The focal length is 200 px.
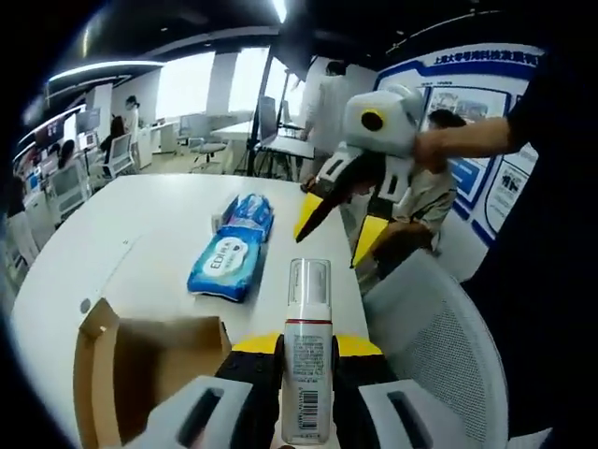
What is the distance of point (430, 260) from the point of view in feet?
0.949

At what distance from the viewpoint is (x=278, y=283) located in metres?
0.374

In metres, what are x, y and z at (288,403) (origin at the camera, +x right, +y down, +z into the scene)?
(-0.011, 0.087, 0.081)

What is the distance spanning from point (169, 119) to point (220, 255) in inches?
186.45

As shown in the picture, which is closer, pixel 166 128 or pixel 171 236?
pixel 171 236

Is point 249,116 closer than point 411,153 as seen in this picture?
No

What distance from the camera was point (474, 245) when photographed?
107.5 centimetres

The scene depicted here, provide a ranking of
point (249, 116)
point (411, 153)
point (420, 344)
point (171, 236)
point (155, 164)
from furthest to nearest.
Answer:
1. point (249, 116)
2. point (155, 164)
3. point (171, 236)
4. point (420, 344)
5. point (411, 153)

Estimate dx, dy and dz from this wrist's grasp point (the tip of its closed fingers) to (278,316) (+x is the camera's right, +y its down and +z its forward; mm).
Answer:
(-47, 74, 195)

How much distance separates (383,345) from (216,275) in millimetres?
326

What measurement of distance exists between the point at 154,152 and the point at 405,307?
456.4 cm

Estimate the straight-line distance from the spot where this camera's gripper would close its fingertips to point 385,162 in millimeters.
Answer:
173

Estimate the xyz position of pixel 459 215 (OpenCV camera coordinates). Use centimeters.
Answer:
(121.2, -22.3, 122.2)

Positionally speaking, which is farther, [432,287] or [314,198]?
[432,287]

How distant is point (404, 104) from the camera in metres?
0.134

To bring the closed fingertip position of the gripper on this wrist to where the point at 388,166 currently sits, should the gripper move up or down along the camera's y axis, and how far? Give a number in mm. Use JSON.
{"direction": "up", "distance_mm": 131}

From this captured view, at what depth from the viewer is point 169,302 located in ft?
0.935

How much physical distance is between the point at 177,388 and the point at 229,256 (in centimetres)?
25.2

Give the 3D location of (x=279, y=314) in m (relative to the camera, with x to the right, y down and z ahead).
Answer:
(-0.048, 0.123, 0.323)

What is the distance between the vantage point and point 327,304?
114 millimetres

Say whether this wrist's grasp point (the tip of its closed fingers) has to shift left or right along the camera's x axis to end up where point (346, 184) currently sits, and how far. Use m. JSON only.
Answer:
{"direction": "right", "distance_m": 0.045}

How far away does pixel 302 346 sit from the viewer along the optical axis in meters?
0.096

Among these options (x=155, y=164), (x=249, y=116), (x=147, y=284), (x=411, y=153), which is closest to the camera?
(x=411, y=153)

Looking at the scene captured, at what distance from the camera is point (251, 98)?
124.84 inches

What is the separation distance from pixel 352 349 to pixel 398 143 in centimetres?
18.1

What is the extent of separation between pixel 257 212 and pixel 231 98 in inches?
166.25

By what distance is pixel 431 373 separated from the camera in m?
0.216
